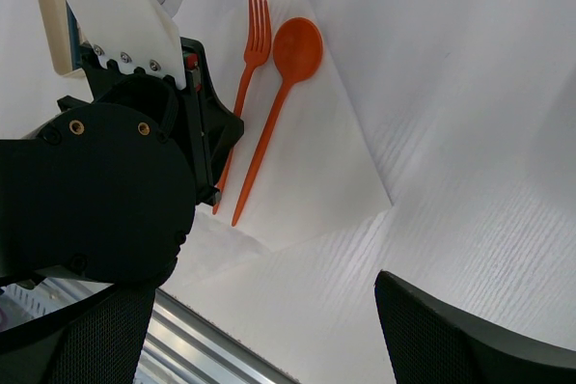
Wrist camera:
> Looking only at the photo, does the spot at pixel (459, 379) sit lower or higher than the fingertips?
Lower.
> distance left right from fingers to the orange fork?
0.005 meters left.
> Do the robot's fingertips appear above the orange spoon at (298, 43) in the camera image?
No.
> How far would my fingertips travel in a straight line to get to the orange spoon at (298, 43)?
Approx. 0.208 meters.
